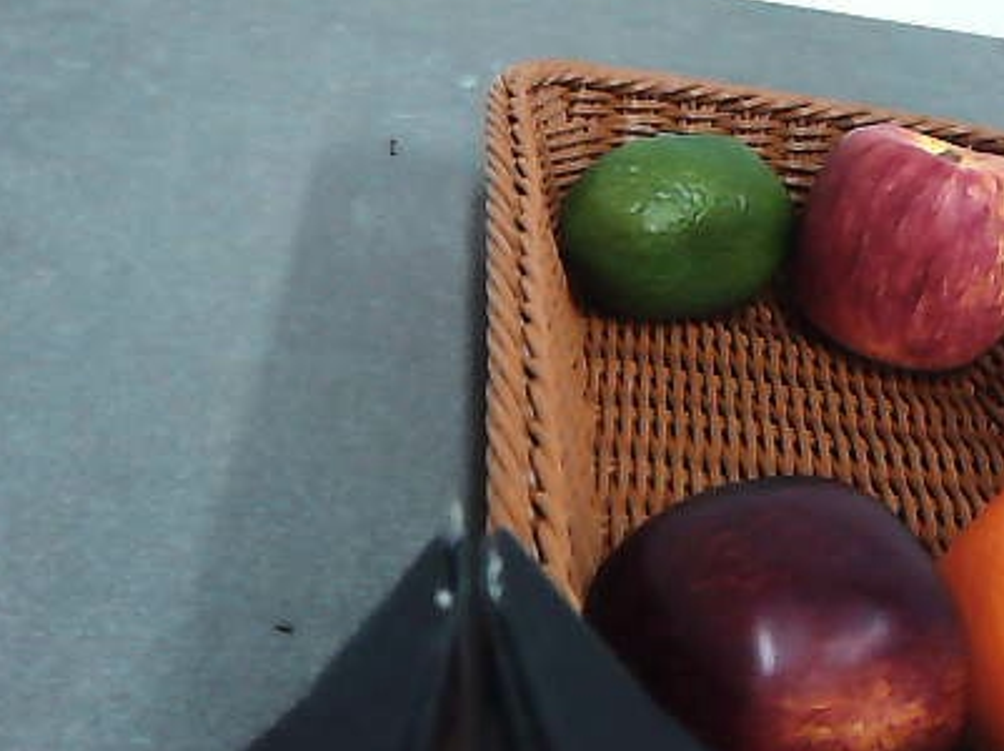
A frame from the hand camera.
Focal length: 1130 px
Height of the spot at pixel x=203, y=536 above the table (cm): 0
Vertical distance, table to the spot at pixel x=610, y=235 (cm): 5
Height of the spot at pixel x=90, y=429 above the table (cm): 0
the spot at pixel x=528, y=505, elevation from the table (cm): 6
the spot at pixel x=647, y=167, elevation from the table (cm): 6
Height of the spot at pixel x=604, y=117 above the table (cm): 5
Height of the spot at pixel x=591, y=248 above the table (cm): 4
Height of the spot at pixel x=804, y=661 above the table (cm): 6
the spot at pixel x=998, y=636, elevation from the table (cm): 5
